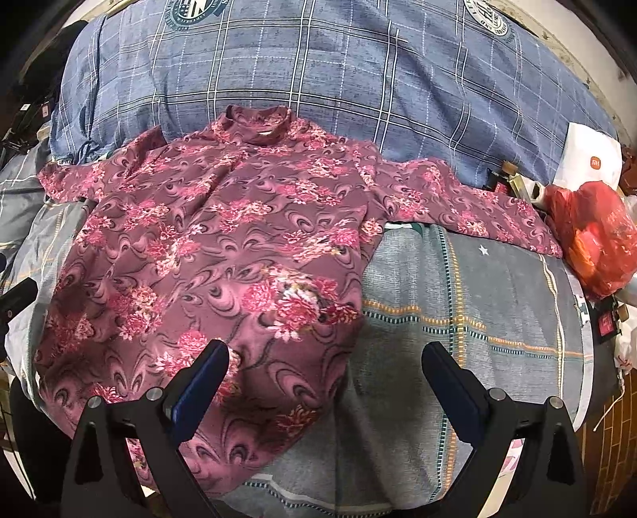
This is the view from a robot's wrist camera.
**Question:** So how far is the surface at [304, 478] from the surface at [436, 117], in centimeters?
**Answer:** About 51.3 cm.

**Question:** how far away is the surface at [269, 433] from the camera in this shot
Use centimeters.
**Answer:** About 12.2 cm.

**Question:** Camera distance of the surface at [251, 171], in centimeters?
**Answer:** About 29.8 cm.

